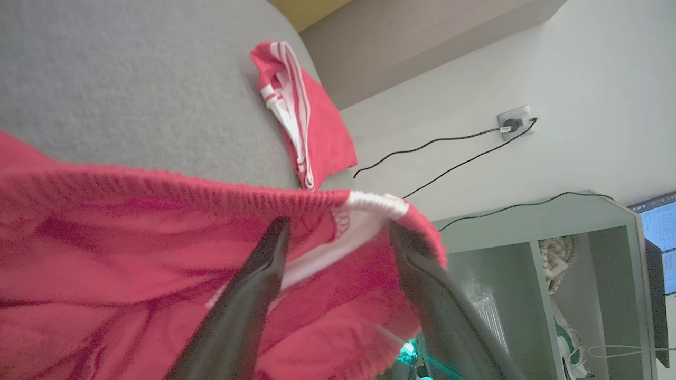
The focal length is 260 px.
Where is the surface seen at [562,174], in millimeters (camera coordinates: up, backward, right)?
(81, -751, 675)

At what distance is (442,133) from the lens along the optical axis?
0.84 metres

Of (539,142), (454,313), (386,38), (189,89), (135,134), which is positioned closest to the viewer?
(454,313)

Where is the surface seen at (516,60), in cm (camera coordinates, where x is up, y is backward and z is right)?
(40.8, -72.5, 51.7)

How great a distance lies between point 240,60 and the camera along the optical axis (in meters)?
0.29

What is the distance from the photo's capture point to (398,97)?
2.821 feet

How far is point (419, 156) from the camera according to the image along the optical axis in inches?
34.57

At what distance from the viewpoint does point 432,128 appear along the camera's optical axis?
84.6 cm

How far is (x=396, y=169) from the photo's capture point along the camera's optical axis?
91.6cm

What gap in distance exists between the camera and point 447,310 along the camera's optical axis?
67mm

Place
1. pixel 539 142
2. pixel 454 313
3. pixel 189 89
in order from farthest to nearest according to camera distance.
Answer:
pixel 539 142 > pixel 189 89 > pixel 454 313

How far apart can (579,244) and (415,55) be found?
74.8 centimetres

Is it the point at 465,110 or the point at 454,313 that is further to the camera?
the point at 465,110

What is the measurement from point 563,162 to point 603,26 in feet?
1.19

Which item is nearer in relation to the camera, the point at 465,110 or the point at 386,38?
the point at 386,38

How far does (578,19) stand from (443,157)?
1.646ft

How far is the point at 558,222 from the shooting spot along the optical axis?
2.063 ft

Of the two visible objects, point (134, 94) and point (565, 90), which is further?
point (565, 90)

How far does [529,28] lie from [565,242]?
620mm

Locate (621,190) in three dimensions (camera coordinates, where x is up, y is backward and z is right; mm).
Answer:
(30, -686, 801)

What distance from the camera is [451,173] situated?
2.810 ft

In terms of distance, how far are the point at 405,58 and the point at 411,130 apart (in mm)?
270

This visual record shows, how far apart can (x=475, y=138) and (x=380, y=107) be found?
1.058ft
